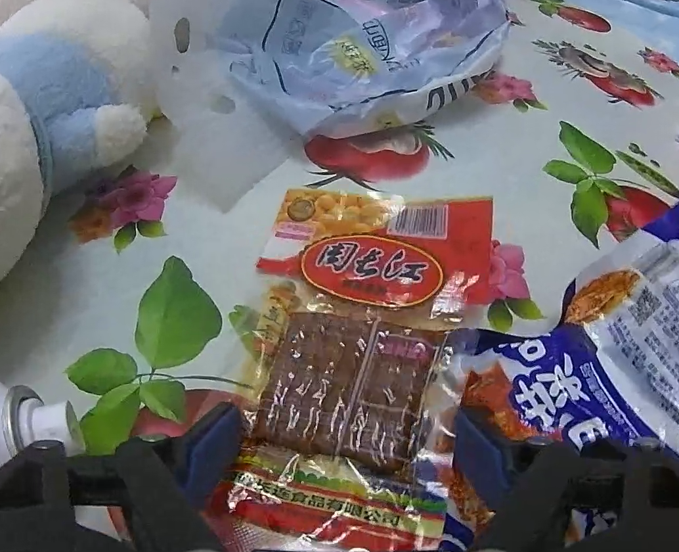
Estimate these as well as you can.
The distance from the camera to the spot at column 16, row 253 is 166 mm.
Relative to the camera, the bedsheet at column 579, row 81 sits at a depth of 345 mm.
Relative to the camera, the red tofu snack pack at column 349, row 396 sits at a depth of 164 mm.
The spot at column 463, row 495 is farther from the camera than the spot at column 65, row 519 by 83 mm.
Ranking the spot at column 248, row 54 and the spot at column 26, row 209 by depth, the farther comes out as the spot at column 248, row 54.
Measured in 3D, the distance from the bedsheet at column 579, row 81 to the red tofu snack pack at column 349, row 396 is 332 mm.
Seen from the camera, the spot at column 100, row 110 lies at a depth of 192 mm.
